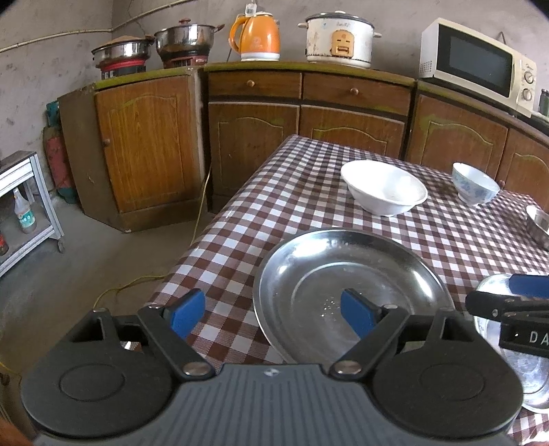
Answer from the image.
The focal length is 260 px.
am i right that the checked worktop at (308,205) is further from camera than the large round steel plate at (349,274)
Yes

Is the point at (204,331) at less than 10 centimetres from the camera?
No

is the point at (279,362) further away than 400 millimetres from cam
No

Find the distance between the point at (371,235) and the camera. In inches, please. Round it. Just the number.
12

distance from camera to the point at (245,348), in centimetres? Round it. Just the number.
20

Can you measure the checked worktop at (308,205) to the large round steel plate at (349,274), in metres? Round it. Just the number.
0.15

